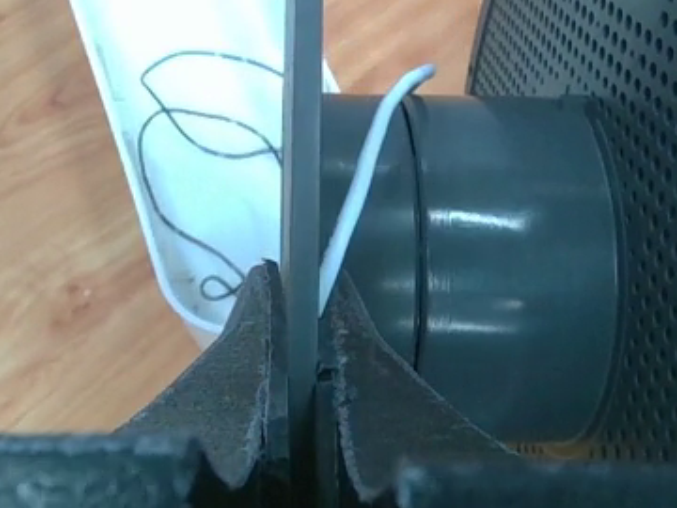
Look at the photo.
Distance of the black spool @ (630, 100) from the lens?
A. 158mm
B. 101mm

A

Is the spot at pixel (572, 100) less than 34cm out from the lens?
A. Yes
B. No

A

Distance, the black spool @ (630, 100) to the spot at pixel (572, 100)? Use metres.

0.024m

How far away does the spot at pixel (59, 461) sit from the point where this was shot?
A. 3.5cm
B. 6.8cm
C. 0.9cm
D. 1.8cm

A

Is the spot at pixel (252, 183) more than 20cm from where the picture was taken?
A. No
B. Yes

B

